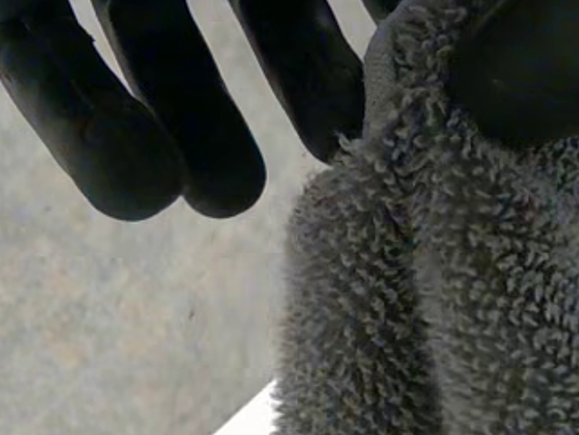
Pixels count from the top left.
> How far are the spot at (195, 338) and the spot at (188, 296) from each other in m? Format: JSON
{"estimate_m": 0.039}
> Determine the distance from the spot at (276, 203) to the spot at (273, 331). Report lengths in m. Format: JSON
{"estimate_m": 0.122}
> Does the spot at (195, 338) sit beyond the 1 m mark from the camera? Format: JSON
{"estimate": false}
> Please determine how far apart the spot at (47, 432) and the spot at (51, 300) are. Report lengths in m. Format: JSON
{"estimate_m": 0.116}
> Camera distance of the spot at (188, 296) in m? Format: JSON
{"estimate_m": 0.650}
